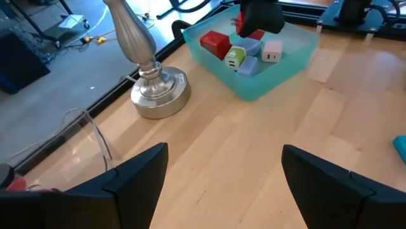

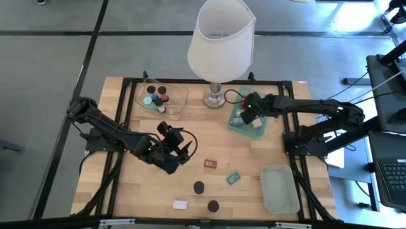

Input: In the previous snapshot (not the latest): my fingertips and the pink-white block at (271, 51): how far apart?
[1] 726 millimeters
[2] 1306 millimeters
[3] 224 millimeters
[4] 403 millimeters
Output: 4
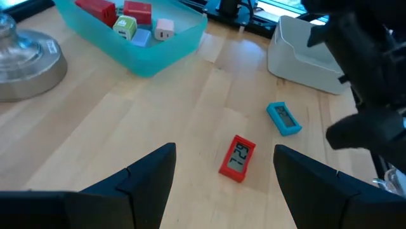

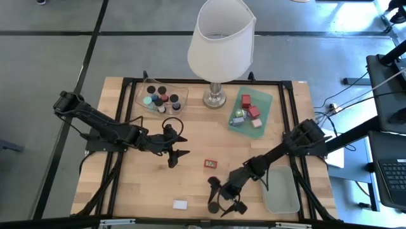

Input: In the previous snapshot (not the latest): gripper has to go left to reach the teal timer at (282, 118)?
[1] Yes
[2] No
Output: 2
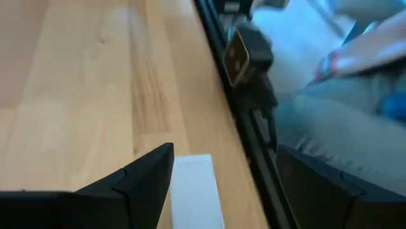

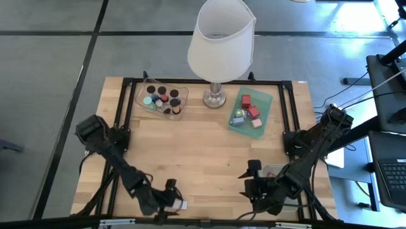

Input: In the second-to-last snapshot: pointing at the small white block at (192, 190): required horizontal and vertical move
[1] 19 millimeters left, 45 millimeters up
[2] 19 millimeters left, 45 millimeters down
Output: 2
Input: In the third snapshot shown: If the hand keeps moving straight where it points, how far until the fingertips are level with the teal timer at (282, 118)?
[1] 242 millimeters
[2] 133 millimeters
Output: 1
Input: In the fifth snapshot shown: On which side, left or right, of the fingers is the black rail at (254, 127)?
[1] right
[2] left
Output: 1
